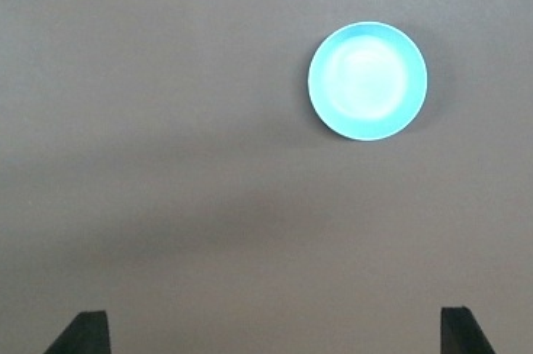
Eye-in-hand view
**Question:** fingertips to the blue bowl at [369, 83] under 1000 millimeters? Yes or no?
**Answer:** yes

